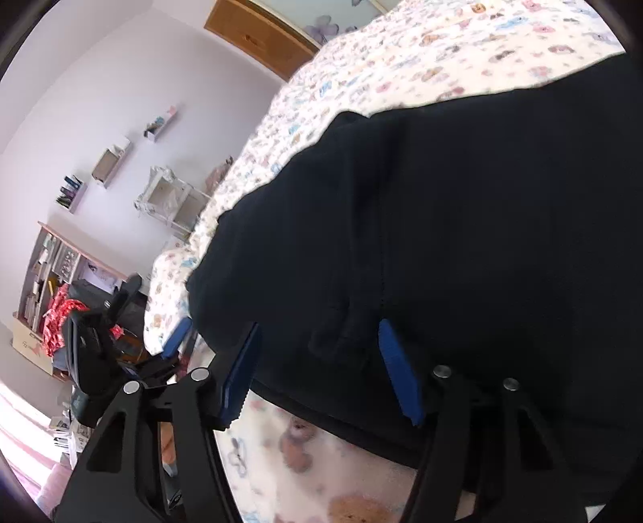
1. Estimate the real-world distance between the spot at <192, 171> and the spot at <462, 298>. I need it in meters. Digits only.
2.56
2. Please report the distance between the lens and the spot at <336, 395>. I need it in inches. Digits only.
4
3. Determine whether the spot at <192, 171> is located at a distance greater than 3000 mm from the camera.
no
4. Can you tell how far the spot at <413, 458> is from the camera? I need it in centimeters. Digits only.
7
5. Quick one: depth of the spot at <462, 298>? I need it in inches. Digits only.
4
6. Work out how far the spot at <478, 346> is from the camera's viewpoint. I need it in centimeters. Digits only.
8
